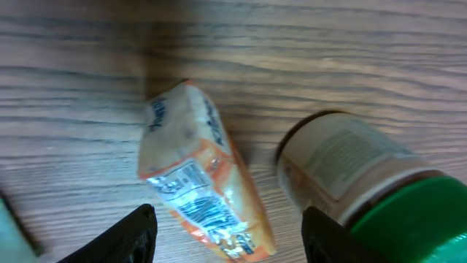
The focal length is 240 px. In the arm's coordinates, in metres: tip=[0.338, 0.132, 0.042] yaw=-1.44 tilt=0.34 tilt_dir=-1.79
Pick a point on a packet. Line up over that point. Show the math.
Packet: at (201, 183)
Where the gripper would land: (231, 217)
Gap right in the image: about -0.011 m
Gap up in the image: about 0.023 m
Image right, in the arm's axes = (cos(yaw), sin(yaw)) = (cos(-1.44), sin(-1.44)) = (0.130, -0.991)
Image up, in the arm's axes = (-sin(yaw), cos(yaw)) = (0.991, 0.130)
Move = gap right * image right + gap up * image up = -0.011 * (0.130, -0.991) + 0.023 * (0.991, 0.130) = (0.021, 0.014) m
Goal = tip + move = (0.338, 0.132) + (0.021, 0.014) = (0.359, 0.146) m
Length of the move = sqrt(0.021^2 + 0.014^2) = 0.025 m
Lined up already (within 0.02 m)? 0.025 >= 0.02, so no
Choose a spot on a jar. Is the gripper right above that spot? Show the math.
Jar: at (357, 175)
Where the gripper would land: (231, 217)
Gap right in the image: about 0.056 m
Gap up in the image: about 0.011 m
Image right, in the arm's axes = (cos(yaw), sin(yaw)) = (cos(-1.44), sin(-1.44)) = (0.130, -0.991)
Image up, in the arm's axes = (-sin(yaw), cos(yaw)) = (0.991, 0.130)
Move = gap right * image right + gap up * image up = 0.056 * (0.130, -0.991) + 0.011 * (0.991, 0.130) = (0.018, -0.054) m
Goal = tip + move = (0.338, 0.132) + (0.018, -0.054) = (0.356, 0.078) m
Length of the move = sqrt(0.018^2 + (-0.054)^2) = 0.057 m
Lined up (within 0.02 m)? 0.057 >= 0.02, so no
